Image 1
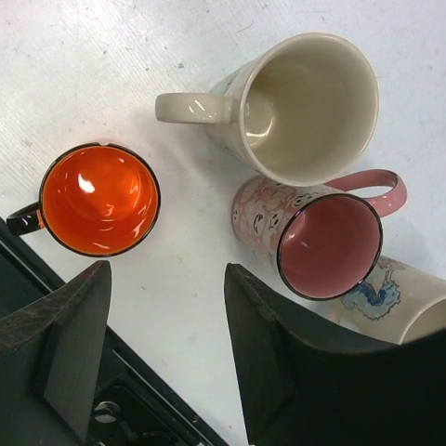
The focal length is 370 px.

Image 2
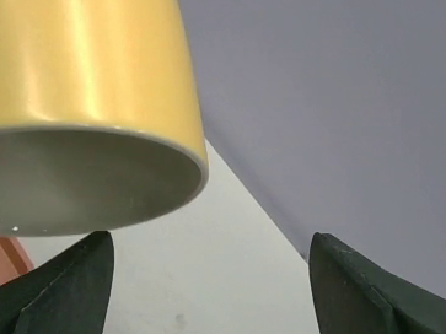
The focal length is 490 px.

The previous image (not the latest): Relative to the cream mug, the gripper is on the left.
